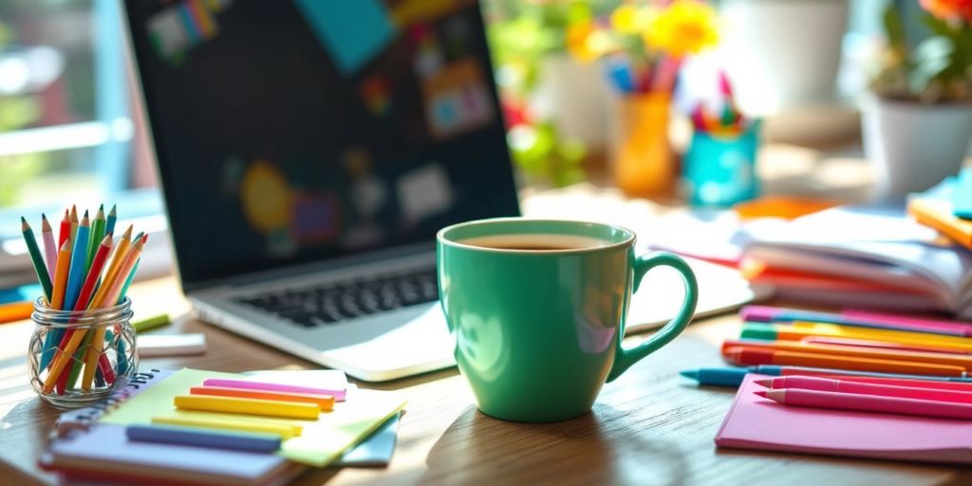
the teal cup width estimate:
0.118m.
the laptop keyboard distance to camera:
0.985m.
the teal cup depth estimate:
0.755m.
